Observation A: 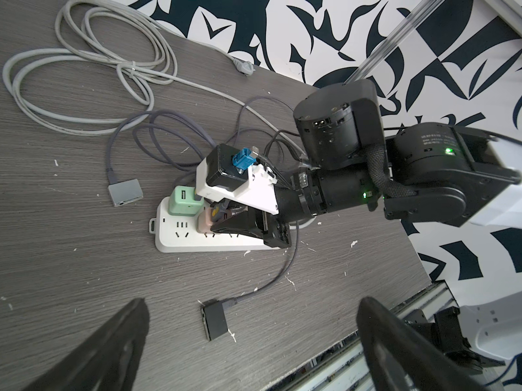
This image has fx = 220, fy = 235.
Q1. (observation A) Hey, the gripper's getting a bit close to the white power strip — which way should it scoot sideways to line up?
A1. Left

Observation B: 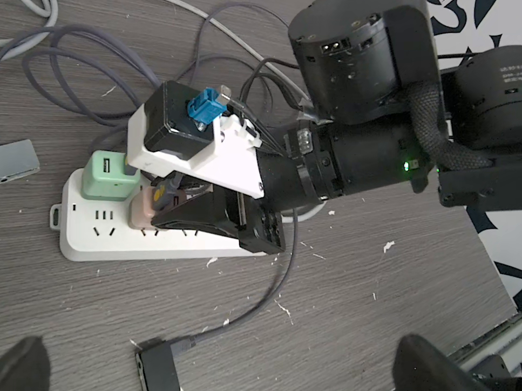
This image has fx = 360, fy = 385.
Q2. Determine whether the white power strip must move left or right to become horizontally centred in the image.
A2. Right

